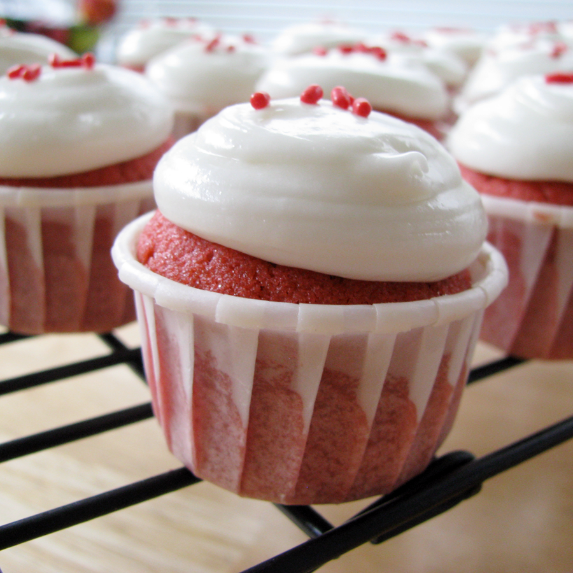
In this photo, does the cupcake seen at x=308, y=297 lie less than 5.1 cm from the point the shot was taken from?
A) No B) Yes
A) No
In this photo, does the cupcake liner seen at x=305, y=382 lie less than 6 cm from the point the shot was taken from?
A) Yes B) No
B) No
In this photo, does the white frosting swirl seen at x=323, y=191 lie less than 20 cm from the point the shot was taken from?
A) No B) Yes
B) Yes
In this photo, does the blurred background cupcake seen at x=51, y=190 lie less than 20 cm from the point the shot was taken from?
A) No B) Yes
B) Yes
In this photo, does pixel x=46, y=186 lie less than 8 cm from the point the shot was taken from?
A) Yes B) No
B) No
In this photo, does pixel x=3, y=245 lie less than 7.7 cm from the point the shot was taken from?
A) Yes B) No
B) No
